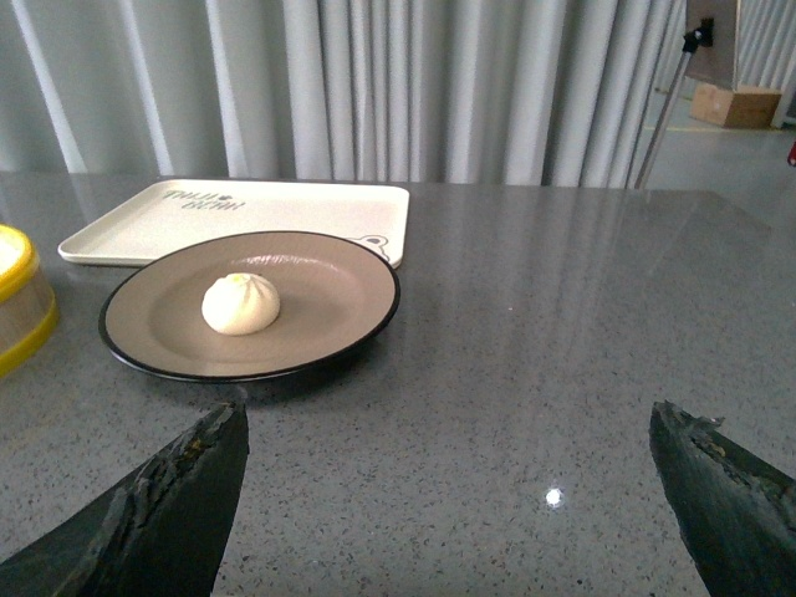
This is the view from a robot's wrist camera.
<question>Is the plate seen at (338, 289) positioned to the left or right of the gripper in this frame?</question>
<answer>Relative to the gripper, the plate seen at (338, 289) is on the left.</answer>
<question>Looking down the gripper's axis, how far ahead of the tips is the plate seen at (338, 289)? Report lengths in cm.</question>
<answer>The approach-axis offset between the TCP and the plate seen at (338, 289) is 28.8 centimeters.</answer>
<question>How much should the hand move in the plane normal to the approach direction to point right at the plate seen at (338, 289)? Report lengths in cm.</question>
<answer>The alignment correction needed for the plate seen at (338, 289) in the gripper frame is 5.8 centimeters left and 12.6 centimeters down.</answer>
